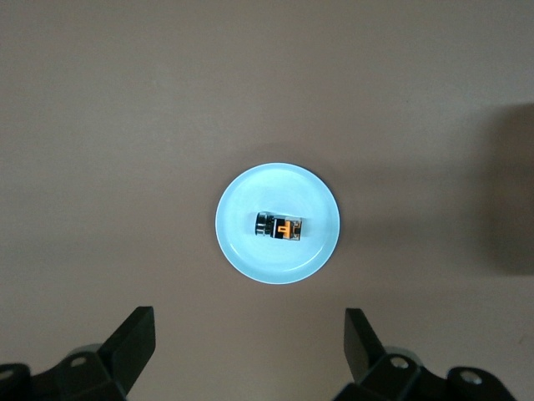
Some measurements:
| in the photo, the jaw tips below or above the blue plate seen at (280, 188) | Below |
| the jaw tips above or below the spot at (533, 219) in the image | Below |
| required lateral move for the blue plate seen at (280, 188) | Right |
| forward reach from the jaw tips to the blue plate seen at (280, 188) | 13 inches |
